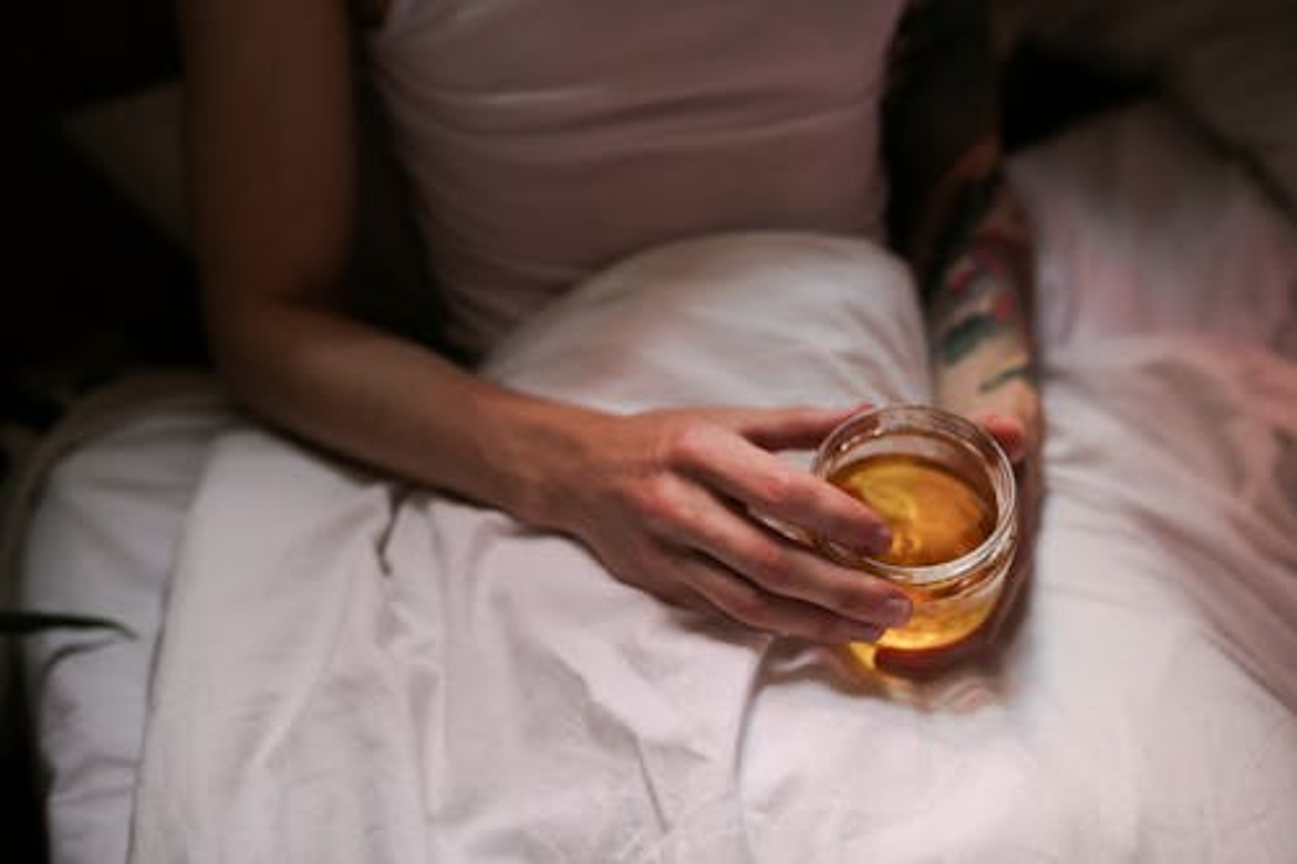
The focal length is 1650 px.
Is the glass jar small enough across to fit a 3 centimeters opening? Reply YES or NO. NO
